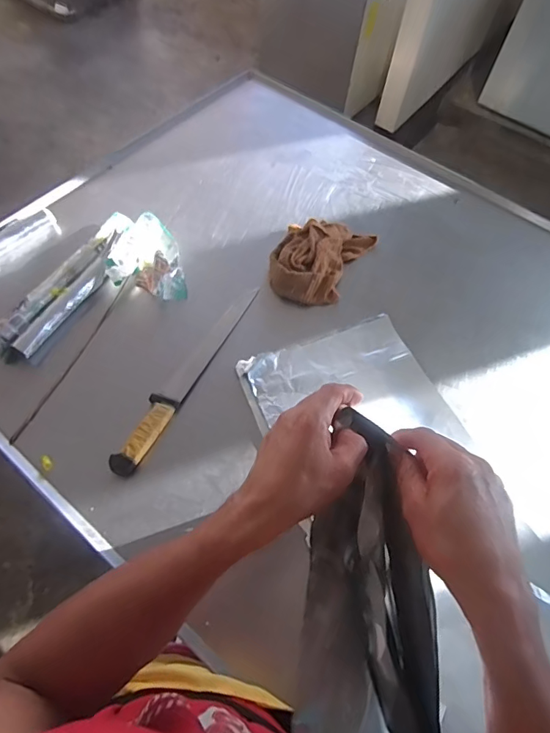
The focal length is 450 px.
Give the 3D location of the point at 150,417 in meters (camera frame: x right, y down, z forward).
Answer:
(-0.199, 0.082, 0.707)

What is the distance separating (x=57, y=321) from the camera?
79.6cm

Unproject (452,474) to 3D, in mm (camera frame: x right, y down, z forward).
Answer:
(131, 80, 333)

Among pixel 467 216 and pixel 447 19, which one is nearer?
pixel 467 216

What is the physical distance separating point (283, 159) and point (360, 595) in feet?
3.203

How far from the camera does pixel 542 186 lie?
7.019ft

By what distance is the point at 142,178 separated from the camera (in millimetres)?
1014

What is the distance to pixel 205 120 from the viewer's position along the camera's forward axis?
110.5 cm

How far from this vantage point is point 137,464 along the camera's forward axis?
686 mm

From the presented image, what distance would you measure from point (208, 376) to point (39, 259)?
1.459 ft

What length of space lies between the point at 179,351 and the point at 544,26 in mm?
2512

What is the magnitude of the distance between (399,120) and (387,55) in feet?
0.914

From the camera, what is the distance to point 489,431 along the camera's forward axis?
0.761m

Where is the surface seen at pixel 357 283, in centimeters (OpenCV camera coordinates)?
(16.6, -16.8, 90.3)

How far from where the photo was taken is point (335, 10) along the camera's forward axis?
2129 millimetres

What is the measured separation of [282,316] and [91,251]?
1.281ft

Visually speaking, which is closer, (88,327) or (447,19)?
(88,327)

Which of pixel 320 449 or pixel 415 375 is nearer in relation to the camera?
pixel 320 449

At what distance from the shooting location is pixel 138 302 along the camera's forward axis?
0.855 m

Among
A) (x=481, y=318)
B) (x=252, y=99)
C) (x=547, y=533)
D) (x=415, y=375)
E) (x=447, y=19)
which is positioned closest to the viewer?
(x=547, y=533)

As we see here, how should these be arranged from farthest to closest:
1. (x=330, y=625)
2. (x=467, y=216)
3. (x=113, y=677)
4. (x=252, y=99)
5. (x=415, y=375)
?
(x=252, y=99)
(x=467, y=216)
(x=415, y=375)
(x=330, y=625)
(x=113, y=677)

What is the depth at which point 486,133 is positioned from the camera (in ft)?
7.670

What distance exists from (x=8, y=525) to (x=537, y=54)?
303.5cm
